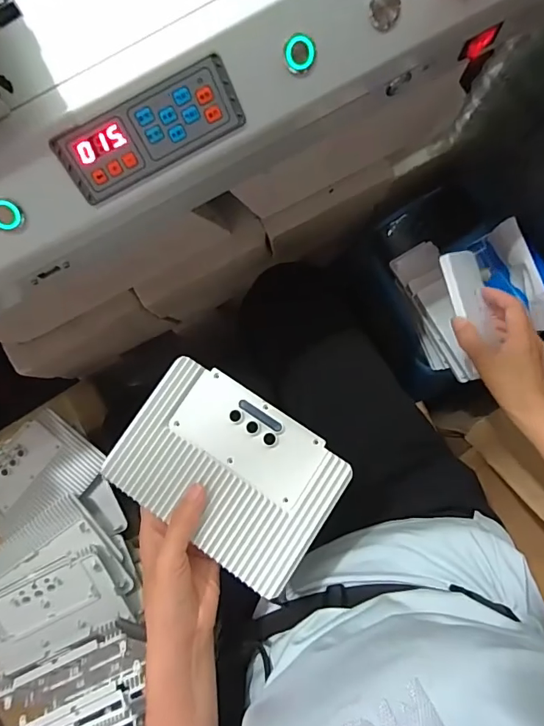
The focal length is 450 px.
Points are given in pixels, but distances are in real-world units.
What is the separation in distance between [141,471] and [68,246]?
19.6cm

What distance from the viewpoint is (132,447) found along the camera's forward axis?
0.395 metres

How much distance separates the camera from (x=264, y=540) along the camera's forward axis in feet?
1.250

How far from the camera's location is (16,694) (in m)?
0.597

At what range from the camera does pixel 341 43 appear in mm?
288

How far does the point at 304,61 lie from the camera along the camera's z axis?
28.5 centimetres

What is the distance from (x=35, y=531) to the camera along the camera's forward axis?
66.7 centimetres

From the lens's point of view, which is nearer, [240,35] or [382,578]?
[240,35]

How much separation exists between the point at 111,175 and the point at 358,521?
42.7cm

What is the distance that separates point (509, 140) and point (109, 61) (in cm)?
48.9

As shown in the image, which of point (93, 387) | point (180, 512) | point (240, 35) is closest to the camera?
point (240, 35)

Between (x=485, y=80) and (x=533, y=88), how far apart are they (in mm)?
74

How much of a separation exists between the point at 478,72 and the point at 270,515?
0.563 metres

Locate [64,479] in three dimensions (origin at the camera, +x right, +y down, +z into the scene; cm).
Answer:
(-31.1, 17.5, 67.5)

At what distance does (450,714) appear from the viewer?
0.706ft

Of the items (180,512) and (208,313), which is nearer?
(180,512)

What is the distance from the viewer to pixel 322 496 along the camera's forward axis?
385 mm

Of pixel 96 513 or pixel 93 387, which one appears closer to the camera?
pixel 96 513

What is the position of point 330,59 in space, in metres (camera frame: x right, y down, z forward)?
(0.038, -0.196, 0.291)

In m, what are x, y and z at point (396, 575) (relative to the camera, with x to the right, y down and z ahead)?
(0.118, 0.203, 0.430)

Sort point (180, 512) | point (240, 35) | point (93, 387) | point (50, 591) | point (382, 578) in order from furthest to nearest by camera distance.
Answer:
point (93, 387)
point (50, 591)
point (382, 578)
point (180, 512)
point (240, 35)

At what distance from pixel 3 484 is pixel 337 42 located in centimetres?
71.1

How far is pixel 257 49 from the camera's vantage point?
278 millimetres
